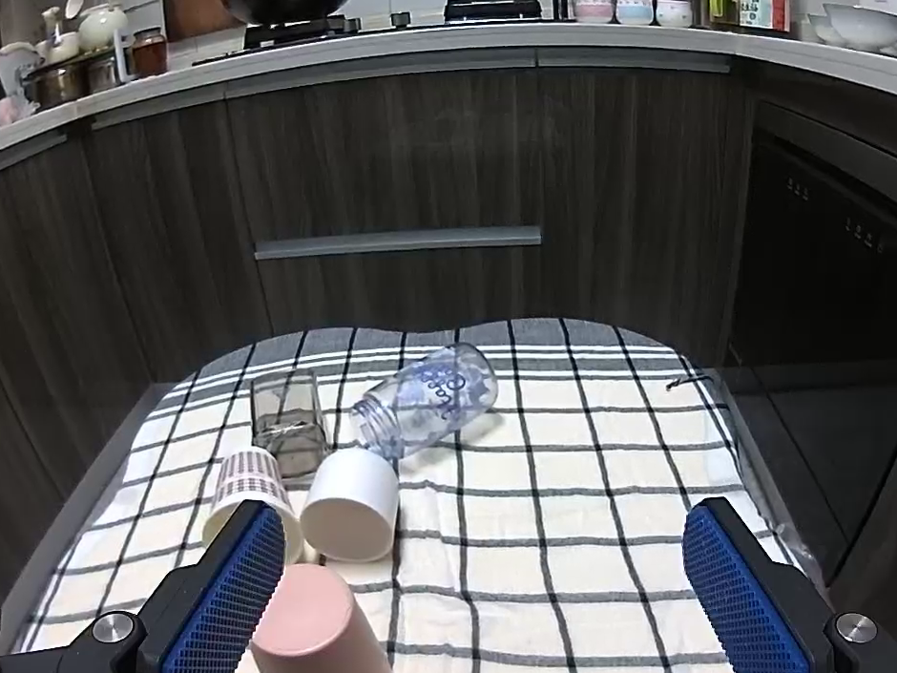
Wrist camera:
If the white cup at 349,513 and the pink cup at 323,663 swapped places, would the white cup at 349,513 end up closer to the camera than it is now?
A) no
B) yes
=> B)
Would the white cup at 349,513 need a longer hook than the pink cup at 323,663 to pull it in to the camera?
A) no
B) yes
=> B)
